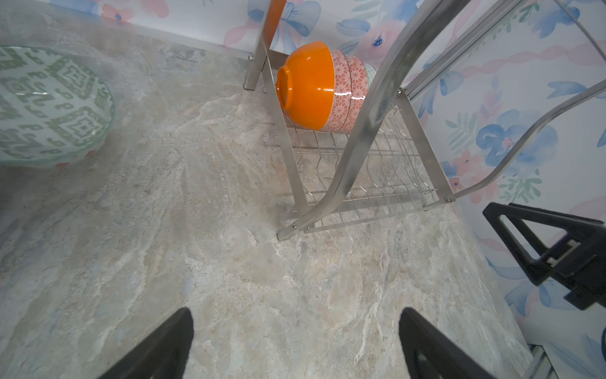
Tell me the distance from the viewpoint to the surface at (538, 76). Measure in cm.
51.6 centimeters

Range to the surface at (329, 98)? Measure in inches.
11.8 inches

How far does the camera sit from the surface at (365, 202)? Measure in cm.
43.0 centimeters

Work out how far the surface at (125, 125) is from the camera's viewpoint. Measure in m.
0.273 meters

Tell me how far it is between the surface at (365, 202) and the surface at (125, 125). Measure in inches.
15.7 inches

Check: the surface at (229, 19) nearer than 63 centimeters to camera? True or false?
true

